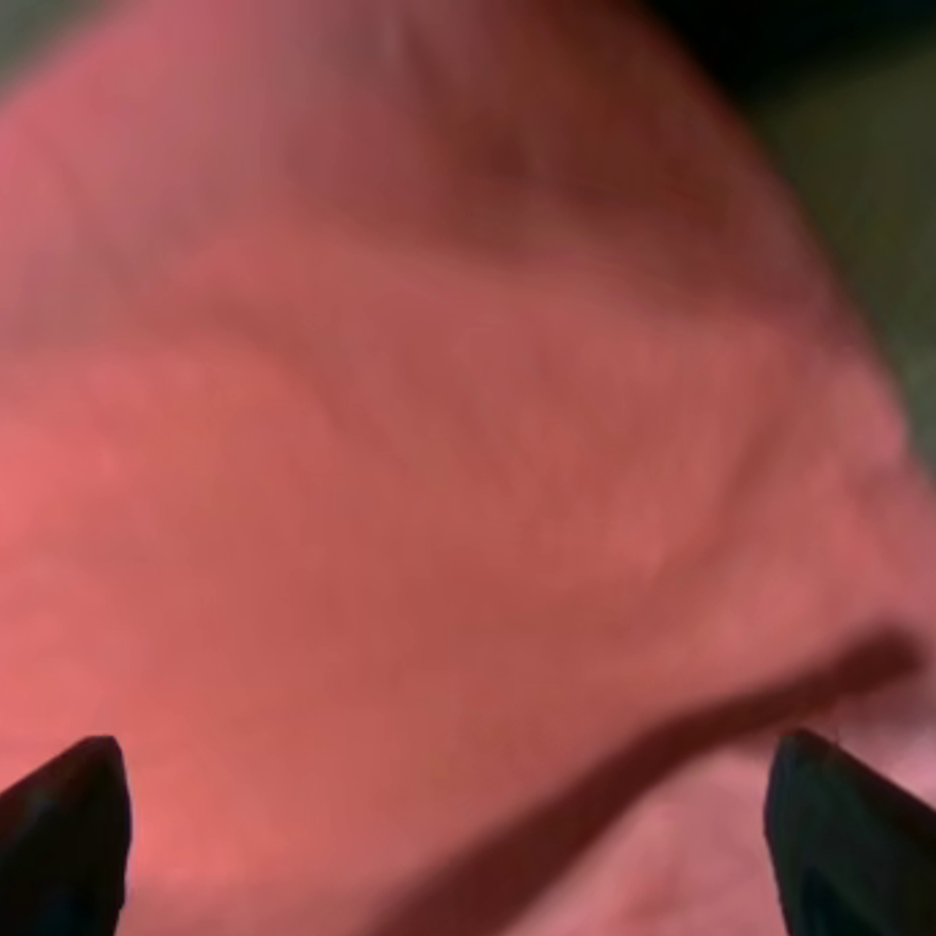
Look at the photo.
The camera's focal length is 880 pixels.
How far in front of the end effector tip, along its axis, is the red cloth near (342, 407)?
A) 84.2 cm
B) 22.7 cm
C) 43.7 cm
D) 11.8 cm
D
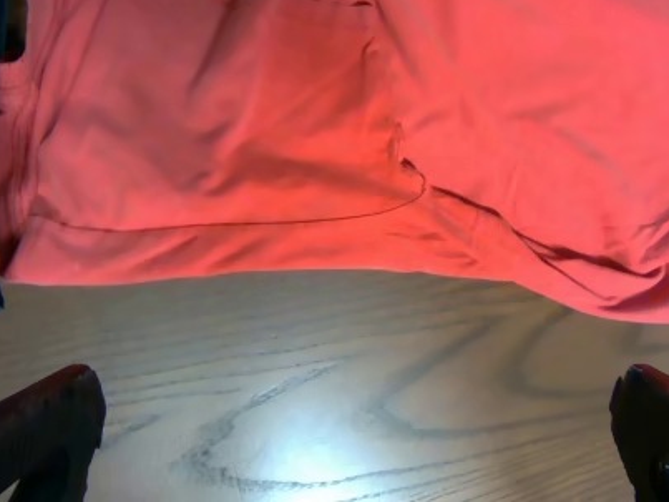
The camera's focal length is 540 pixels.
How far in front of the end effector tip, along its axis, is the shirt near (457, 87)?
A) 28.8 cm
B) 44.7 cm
A
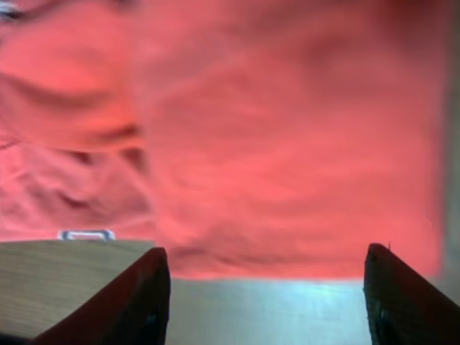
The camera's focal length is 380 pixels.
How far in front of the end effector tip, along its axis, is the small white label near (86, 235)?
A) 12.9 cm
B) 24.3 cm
A
